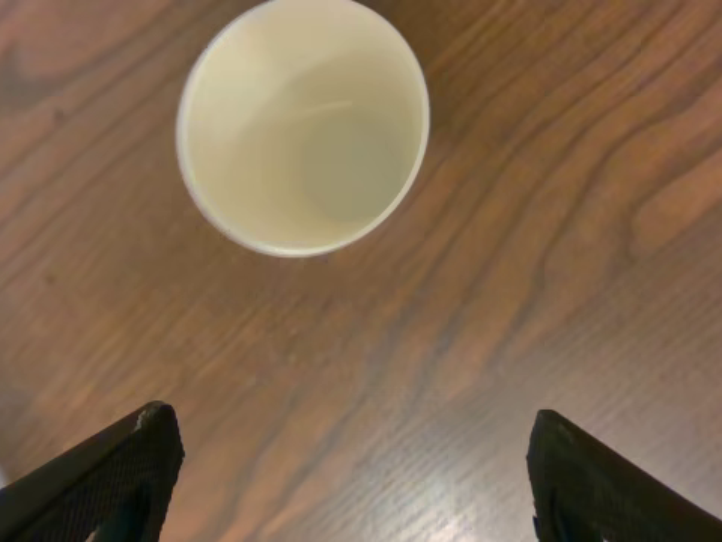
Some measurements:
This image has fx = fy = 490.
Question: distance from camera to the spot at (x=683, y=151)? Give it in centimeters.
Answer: 20.2 centimeters

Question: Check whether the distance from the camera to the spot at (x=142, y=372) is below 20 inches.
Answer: yes

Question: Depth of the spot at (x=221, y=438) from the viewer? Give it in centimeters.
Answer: 24.4 centimeters

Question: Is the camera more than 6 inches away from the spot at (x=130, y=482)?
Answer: no

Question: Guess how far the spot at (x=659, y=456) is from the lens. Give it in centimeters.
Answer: 21.0 centimeters

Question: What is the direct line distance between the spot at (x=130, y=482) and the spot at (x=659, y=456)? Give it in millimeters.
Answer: 219 millimeters

